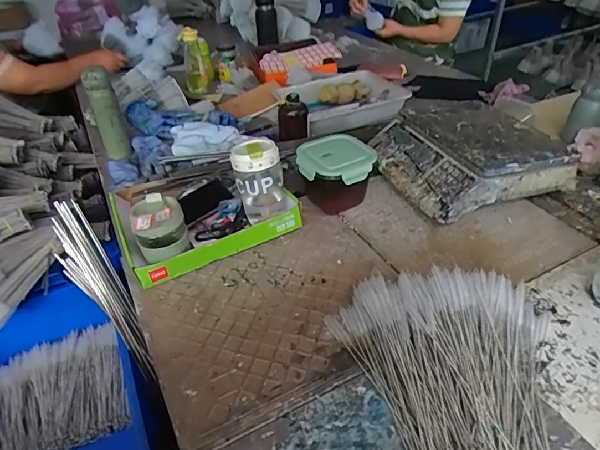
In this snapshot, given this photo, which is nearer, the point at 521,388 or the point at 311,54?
the point at 521,388

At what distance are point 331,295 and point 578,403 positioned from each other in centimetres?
34.3

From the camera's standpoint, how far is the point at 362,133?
1.132 metres

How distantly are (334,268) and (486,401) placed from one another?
1.017ft

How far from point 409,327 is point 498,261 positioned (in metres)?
0.250

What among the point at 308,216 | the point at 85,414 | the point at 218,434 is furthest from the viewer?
the point at 85,414

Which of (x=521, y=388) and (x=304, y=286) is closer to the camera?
(x=521, y=388)

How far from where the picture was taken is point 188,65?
5.238 ft

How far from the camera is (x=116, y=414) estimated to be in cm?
102.6

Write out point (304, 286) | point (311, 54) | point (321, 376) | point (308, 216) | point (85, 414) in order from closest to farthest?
point (321, 376), point (304, 286), point (308, 216), point (85, 414), point (311, 54)

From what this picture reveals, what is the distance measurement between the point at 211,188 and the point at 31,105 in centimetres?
112.0

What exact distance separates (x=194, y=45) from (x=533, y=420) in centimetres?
147.2

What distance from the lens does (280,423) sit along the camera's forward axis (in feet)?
1.719

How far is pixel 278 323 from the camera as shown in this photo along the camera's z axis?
0.642 metres

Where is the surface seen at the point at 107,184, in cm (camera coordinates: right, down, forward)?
(-45.8, -9.6, 102.4)

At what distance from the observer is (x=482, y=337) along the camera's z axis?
54.3 cm

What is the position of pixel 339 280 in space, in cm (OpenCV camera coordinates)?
(6.5, 9.0, 70.7)

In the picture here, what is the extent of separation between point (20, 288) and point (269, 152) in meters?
0.662

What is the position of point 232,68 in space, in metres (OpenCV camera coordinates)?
(-0.247, -0.577, 1.586)

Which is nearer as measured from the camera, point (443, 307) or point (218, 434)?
point (218, 434)

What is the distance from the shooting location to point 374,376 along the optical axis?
565 millimetres

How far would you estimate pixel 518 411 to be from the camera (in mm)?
495

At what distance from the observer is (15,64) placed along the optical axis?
5.172 feet
